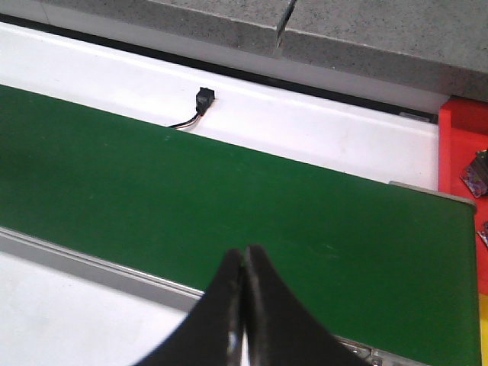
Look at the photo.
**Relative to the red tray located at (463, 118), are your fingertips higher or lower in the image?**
Lower.

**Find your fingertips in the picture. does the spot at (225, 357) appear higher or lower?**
Lower.

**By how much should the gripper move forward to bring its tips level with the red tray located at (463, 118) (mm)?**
355 millimetres.

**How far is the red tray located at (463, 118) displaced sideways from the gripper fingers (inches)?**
Right 10.7 inches.

